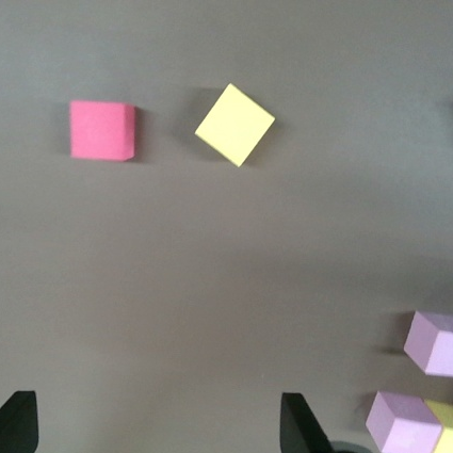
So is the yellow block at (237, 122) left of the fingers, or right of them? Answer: Right
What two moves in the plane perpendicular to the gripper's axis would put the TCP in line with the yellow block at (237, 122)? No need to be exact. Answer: 3 inches right, 7 inches up
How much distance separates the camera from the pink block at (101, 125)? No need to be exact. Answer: About 18 inches
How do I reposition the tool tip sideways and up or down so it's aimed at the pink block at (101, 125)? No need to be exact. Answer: 3 inches left, 7 inches up
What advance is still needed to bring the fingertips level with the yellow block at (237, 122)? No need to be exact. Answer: About 11 inches
